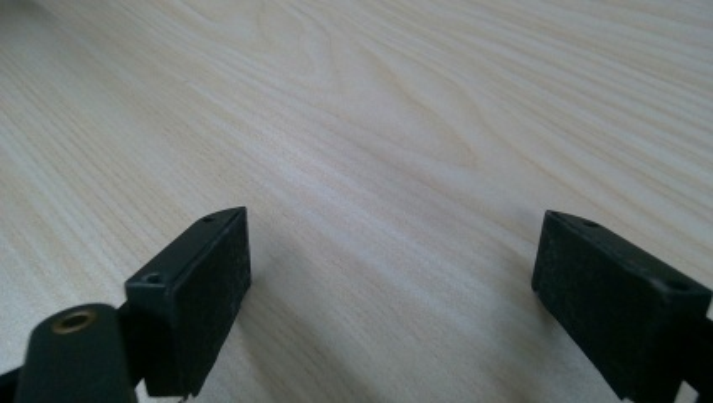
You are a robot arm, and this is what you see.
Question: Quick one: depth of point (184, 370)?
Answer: 0.061 meters

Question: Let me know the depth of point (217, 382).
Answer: 0.090 meters

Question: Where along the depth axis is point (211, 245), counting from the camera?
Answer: 0.070 meters

